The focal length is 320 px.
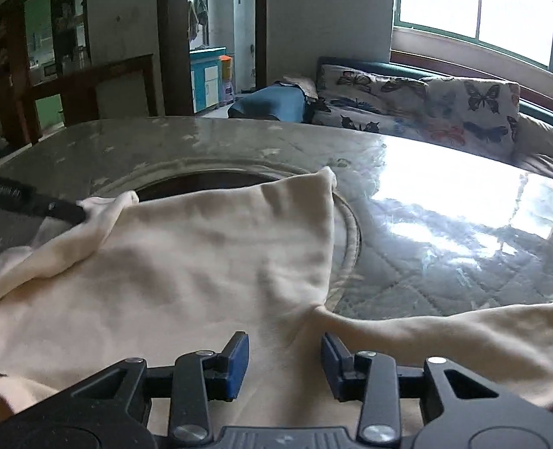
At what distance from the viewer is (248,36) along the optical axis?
13.440 ft

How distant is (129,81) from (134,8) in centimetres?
65.8

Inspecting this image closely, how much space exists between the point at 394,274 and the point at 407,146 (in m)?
0.33

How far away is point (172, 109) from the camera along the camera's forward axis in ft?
7.89

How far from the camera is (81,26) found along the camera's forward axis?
2.44m

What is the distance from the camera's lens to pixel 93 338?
176 mm

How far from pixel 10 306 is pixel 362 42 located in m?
2.06

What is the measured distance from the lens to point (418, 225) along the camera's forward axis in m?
0.29

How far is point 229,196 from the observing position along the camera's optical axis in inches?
11.75

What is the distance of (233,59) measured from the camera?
4.02 meters

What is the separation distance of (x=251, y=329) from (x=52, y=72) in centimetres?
549.3

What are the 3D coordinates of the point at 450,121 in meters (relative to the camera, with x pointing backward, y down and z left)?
(-1.483, -0.578, -0.919)

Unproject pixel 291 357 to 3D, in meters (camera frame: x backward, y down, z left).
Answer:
(-0.165, 0.072, -0.008)

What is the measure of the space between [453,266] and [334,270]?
0.10 m

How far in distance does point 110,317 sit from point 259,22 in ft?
7.09

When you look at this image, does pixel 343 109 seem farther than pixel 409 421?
Yes

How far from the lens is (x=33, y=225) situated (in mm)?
300

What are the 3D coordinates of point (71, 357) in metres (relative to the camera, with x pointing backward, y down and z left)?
(-0.156, 0.078, 0.129)

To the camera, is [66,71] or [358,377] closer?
[358,377]

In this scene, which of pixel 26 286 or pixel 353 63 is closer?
pixel 26 286

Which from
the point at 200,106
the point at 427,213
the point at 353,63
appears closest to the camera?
the point at 427,213

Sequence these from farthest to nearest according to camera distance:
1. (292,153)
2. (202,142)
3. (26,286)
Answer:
(202,142) → (292,153) → (26,286)

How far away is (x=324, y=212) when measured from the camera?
0.29m
